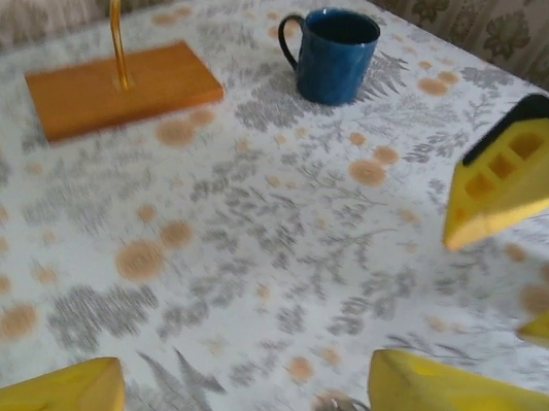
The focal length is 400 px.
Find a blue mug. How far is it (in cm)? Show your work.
Location: (324, 49)
Opposite edges: (306, 98), (336, 8)
Span in pixels = √((336 - 306)² + (98 - 8)²) = 95 px
True span ≈ 11.3 cm
Depth = focal length × true span / span in pixels = 400 × 11.3 / 95 = 47.6 cm
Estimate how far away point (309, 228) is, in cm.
39.0
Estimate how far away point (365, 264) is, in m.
0.37
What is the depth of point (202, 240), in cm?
37.3
